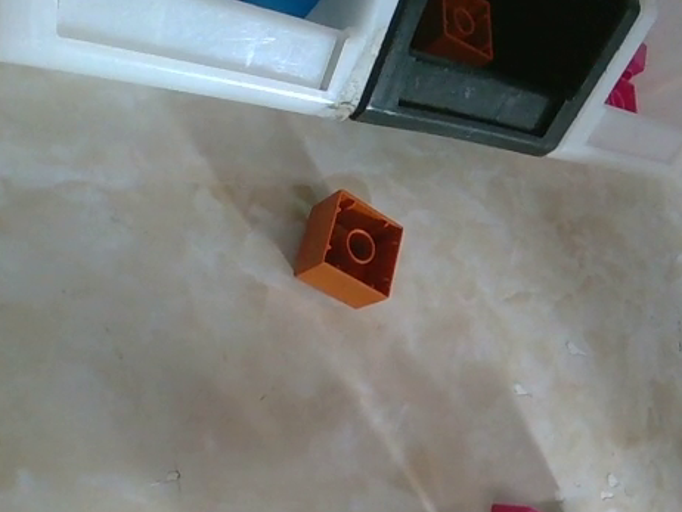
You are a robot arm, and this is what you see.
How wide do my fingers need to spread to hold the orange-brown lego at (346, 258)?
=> 3.6 cm.
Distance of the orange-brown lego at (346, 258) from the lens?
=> 21.2 cm.
